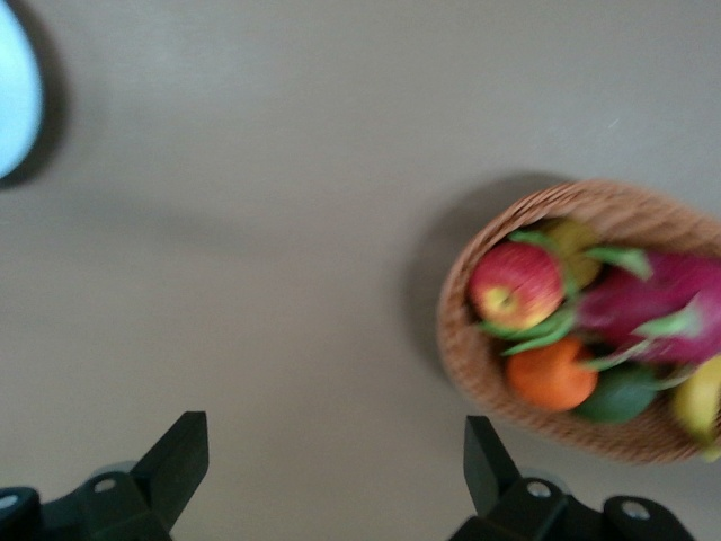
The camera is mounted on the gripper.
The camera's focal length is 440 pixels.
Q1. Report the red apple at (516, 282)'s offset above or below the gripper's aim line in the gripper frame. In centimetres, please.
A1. 4.1 centimetres up

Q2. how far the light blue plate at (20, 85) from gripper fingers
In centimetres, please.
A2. 42.8 centimetres

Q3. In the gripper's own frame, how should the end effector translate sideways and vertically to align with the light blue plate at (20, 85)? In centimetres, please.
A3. 29.1 centimetres to the left, 20.9 centimetres up

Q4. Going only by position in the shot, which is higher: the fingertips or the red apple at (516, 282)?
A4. the red apple at (516, 282)

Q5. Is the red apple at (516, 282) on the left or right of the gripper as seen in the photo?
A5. right

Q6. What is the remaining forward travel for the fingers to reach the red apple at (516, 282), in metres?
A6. 0.185 metres

